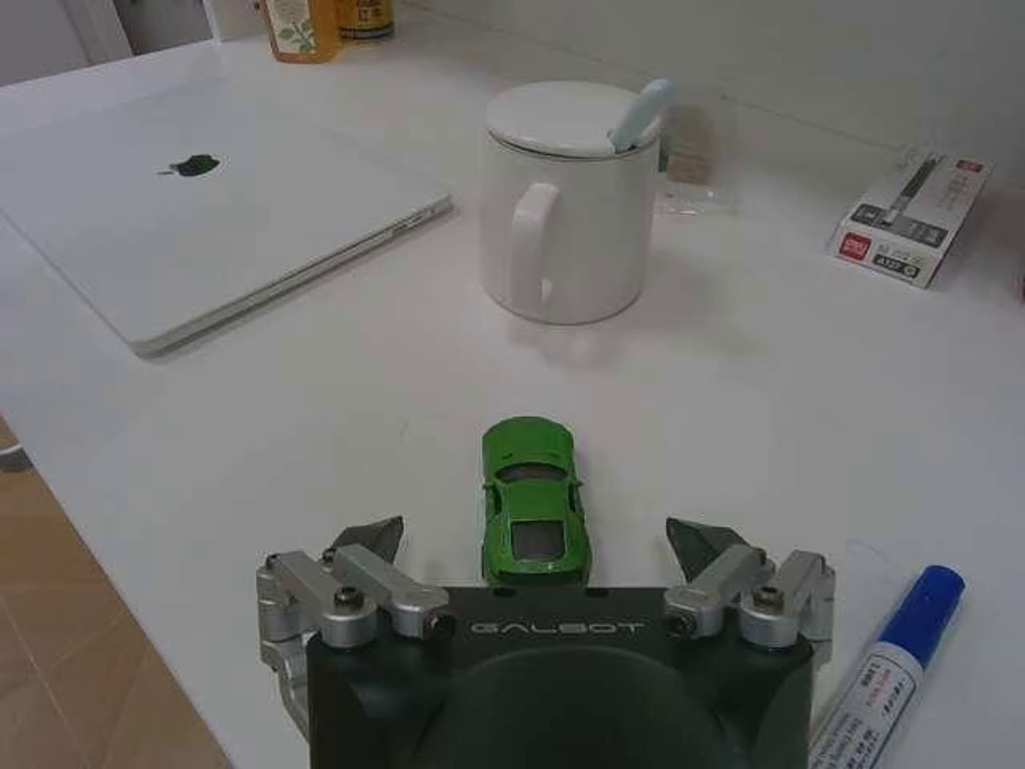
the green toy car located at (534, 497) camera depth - 22 cm
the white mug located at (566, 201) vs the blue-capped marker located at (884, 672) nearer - the blue-capped marker
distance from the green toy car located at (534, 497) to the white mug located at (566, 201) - 14 cm
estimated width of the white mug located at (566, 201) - 9 cm
